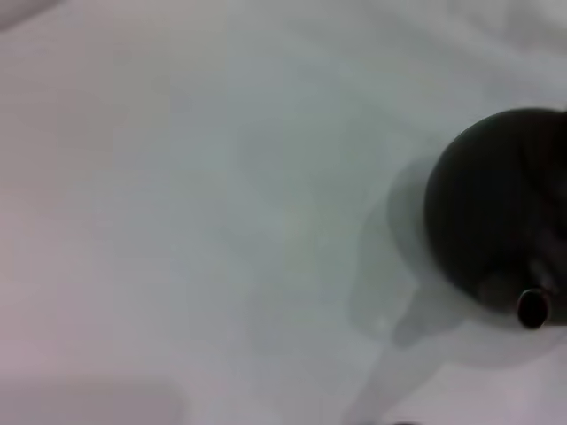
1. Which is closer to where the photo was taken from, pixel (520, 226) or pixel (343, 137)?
pixel (520, 226)
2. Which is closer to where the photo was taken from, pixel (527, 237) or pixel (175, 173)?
pixel (527, 237)
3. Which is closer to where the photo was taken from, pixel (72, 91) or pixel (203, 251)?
pixel (203, 251)
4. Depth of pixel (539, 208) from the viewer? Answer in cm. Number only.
25.6
